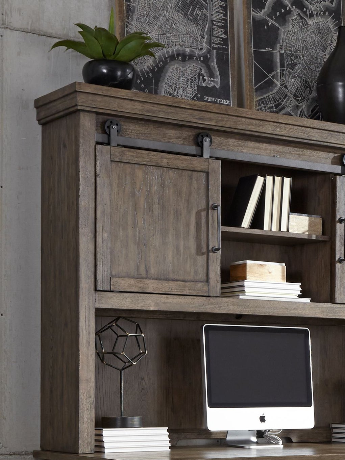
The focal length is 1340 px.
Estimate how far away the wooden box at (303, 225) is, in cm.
559.5
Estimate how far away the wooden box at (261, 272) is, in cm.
540.8
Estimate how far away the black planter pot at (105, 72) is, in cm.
488.5
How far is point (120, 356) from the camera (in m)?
5.20
